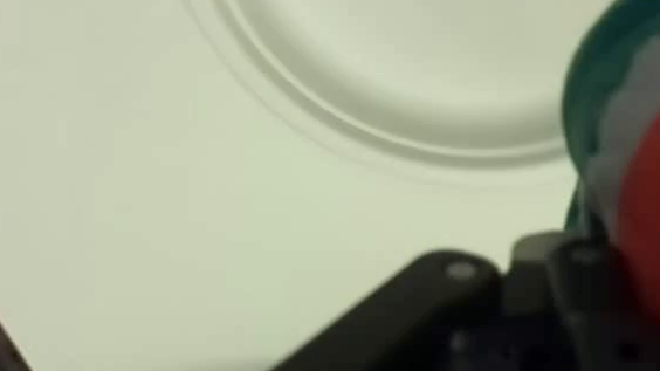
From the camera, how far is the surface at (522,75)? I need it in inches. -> around 10.6 in
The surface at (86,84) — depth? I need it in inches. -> around 13.1 in
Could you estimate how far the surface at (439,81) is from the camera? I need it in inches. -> around 11.1 in
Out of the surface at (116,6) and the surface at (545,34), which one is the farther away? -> the surface at (116,6)
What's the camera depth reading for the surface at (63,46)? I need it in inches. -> around 12.7 in
